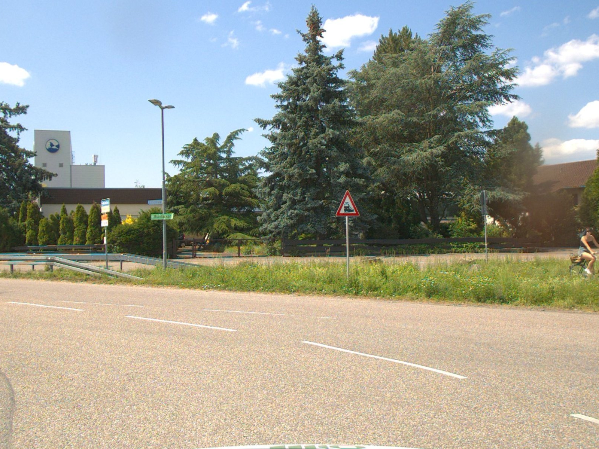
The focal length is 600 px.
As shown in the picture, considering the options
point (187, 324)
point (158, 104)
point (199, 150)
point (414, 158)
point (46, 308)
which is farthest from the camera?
point (199, 150)

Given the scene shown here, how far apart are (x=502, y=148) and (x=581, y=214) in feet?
24.2

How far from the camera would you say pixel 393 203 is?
41804 mm

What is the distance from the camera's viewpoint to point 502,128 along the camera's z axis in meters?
44.2

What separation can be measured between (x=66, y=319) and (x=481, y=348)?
7.49m

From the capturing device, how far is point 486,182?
40922mm

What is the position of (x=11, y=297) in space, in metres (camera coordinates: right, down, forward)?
(-7.74, 1.87, 16.04)

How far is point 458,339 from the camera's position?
9.37 meters

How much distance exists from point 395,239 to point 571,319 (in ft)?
81.3

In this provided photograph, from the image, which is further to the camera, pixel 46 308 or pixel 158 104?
pixel 158 104

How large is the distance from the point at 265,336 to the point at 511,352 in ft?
11.8

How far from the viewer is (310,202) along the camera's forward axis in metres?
35.2

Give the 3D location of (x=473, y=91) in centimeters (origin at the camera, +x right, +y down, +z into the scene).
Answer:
(1286, -938, 4506)

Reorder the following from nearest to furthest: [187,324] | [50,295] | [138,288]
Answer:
[187,324], [50,295], [138,288]

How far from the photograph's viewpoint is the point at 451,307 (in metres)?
13.8

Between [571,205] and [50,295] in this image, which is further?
[571,205]

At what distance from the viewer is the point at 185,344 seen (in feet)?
28.0

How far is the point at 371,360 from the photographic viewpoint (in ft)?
24.5

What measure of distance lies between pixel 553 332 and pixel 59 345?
25.4ft

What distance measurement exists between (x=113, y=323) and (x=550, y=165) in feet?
182

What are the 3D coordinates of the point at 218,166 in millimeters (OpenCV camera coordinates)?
(-7783, -5345, 58134)

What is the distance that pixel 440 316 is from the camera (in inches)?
479

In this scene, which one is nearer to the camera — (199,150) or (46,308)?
(46,308)
